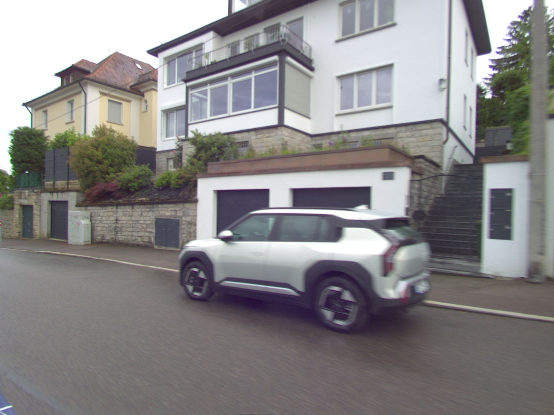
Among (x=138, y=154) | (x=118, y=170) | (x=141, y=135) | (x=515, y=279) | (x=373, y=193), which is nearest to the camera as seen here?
(x=515, y=279)

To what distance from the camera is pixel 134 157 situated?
1843cm

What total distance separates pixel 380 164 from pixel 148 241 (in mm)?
9652

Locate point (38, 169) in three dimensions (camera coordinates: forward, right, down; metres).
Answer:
(23.31, -16.89, -2.58)

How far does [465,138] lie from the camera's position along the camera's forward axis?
18594 millimetres

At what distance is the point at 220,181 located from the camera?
11.8m

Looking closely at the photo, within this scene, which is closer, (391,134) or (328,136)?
(391,134)

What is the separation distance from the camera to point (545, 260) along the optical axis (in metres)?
6.69

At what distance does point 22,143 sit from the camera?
74.6 ft

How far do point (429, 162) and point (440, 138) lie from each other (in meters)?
2.25

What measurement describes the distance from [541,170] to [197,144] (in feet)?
36.6

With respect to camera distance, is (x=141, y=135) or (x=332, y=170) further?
(x=141, y=135)

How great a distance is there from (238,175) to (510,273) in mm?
7543

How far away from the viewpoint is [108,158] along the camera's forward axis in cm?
1676

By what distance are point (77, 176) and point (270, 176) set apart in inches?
467

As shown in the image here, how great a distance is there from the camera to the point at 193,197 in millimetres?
12847

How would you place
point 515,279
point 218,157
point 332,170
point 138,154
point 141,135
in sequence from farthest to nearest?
point 141,135 > point 138,154 > point 218,157 > point 332,170 > point 515,279

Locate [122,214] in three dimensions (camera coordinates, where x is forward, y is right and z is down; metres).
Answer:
(15.04, -6.96, 0.32)

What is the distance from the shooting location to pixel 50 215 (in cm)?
1964

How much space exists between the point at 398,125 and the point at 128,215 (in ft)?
39.0

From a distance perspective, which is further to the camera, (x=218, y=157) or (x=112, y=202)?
(x=112, y=202)

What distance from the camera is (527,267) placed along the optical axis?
7191 millimetres

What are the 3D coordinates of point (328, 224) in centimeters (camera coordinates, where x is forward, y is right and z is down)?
(474, 69, 22)
